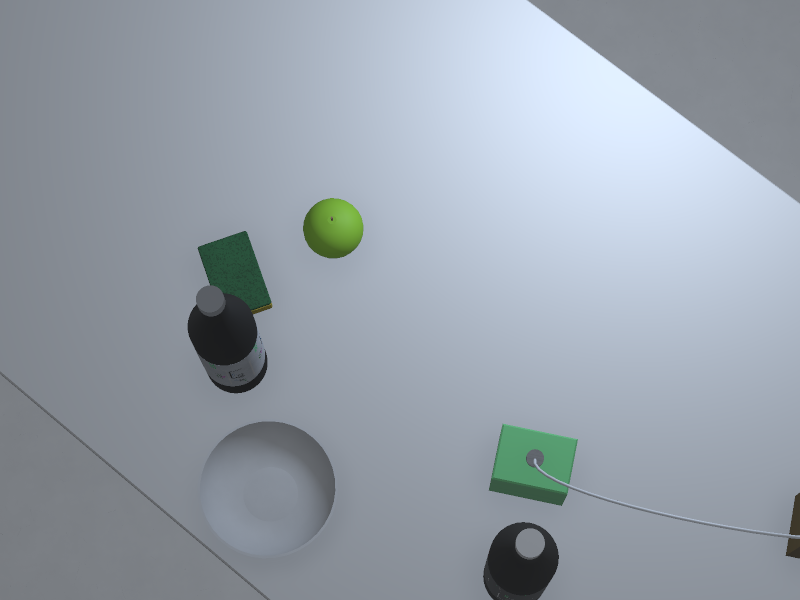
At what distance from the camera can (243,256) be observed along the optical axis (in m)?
2.24

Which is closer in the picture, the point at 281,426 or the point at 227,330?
the point at 227,330

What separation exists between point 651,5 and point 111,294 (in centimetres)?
132.6

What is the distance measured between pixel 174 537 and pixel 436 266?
90.6 centimetres

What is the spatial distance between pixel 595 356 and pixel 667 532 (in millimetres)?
231

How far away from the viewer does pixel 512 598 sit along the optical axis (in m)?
2.05

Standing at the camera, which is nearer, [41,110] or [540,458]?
[540,458]

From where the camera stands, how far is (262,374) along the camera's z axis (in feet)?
7.26

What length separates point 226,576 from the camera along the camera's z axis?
2.93m

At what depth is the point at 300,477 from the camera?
219.0 centimetres

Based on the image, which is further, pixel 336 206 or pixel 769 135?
pixel 769 135

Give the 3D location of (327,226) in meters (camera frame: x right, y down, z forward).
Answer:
(-0.088, -0.089, 2.207)

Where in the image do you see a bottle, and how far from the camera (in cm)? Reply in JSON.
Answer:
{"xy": [227, 340], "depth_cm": 202.1}

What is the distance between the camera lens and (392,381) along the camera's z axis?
2.23 meters

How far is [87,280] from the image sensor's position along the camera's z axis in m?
2.26

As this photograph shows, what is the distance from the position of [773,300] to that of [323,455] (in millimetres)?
588

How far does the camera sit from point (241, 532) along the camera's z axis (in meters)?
2.17

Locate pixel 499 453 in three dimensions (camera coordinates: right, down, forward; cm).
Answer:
(11.6, 17.8, 211.2)
